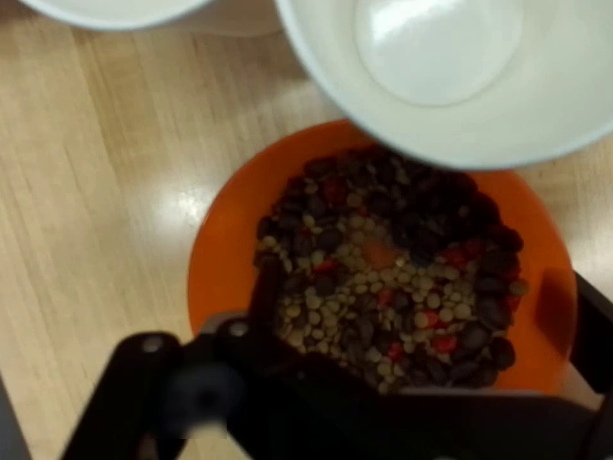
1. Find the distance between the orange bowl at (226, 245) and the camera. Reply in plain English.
0.174 m or so.
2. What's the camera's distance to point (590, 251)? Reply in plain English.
Looks like 0.169 m.
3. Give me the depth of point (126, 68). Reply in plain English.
The depth is 0.194 m.
